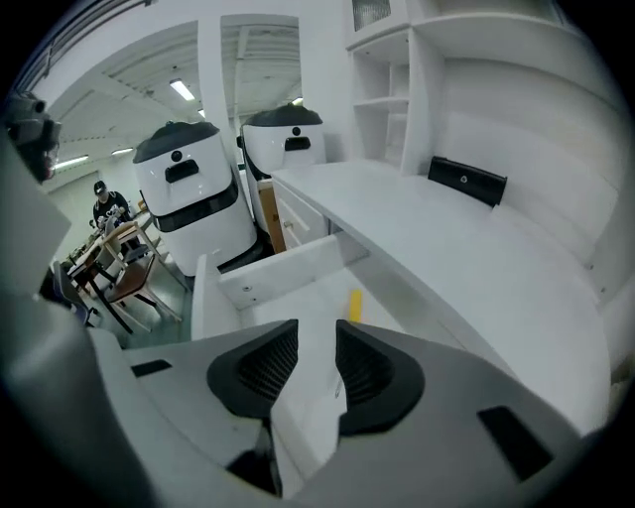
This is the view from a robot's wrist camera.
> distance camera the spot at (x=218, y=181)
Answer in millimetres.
It's roughly 658 millimetres from the lens.
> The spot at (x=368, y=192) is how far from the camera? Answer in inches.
Close to 11.1 inches.
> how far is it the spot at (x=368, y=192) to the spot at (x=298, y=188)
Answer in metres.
Straight line: 0.153 metres.
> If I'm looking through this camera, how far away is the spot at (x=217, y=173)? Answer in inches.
Roughly 25.1 inches.
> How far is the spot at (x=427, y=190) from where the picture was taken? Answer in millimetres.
About 312 millimetres.
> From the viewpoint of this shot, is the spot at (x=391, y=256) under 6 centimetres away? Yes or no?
no
